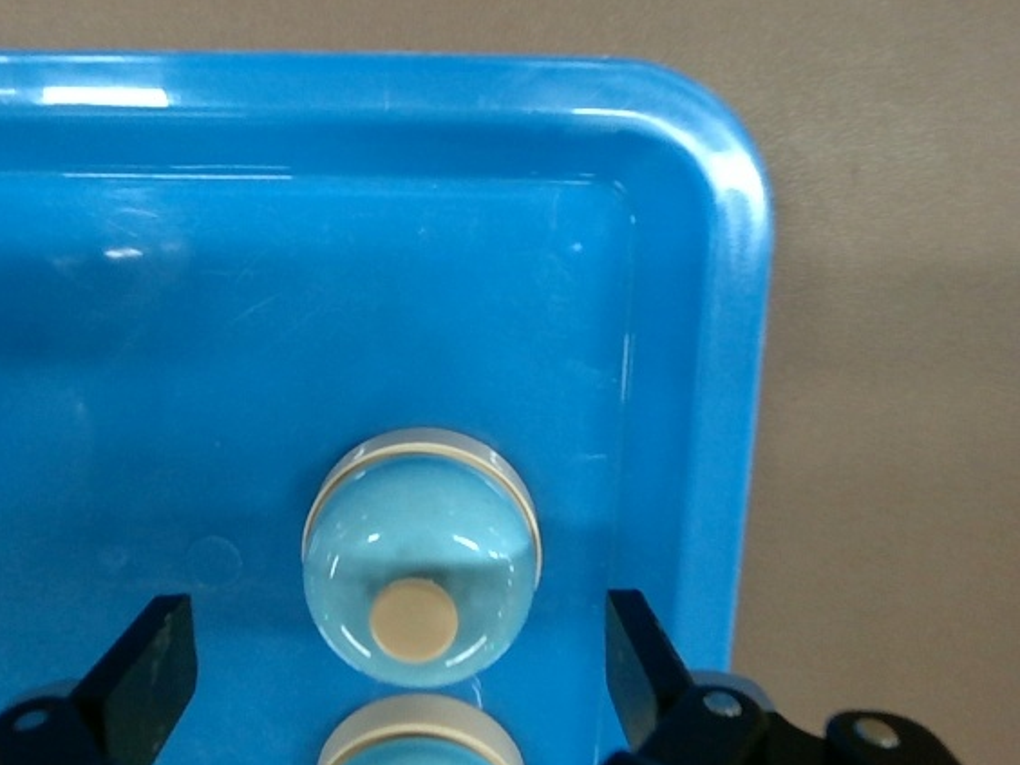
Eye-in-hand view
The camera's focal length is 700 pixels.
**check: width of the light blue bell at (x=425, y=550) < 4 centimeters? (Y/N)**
N.

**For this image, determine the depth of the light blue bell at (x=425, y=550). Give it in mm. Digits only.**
159

